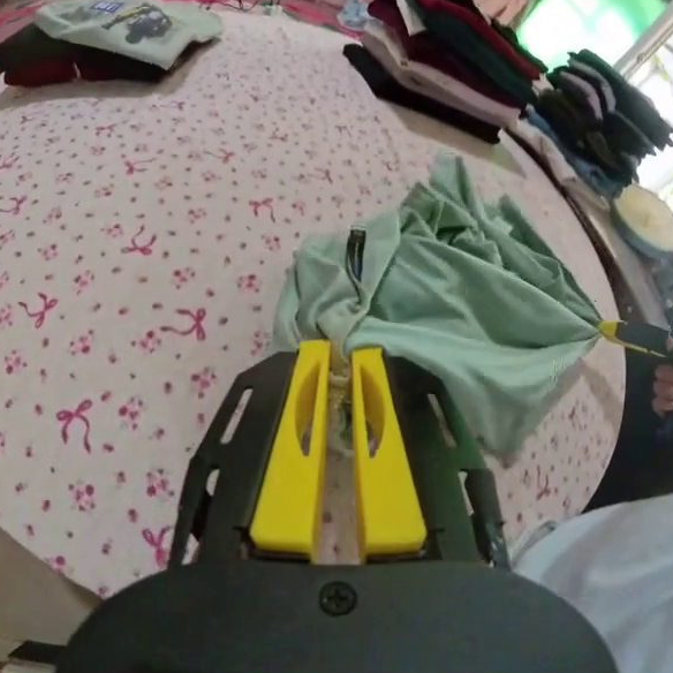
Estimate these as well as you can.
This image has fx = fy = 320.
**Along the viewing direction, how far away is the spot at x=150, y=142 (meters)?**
0.288 metres.

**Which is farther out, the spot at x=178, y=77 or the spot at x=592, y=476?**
The spot at x=178, y=77.

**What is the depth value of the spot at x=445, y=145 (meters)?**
0.553 metres.

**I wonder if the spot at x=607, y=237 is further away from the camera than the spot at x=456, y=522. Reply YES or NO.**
YES.

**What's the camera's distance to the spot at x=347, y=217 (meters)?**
0.334 metres.

